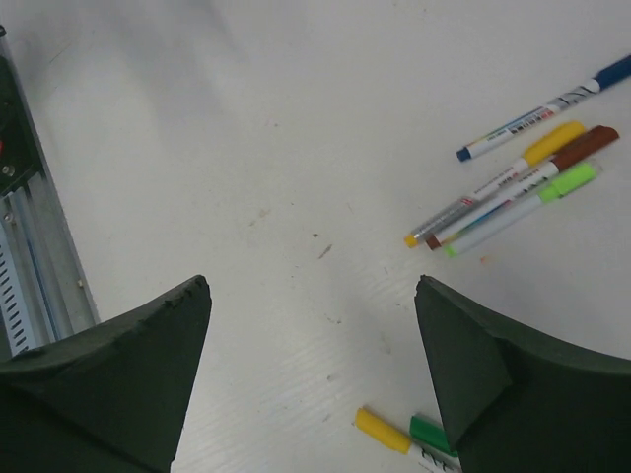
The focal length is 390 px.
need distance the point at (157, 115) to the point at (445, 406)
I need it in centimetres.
39.2 centimetres
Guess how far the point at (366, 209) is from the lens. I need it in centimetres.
30.7 centimetres
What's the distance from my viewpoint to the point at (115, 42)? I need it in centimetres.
43.9 centimetres
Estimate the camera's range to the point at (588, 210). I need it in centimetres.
25.5 centimetres
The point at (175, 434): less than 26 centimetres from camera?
yes
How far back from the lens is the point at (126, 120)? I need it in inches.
16.2 inches
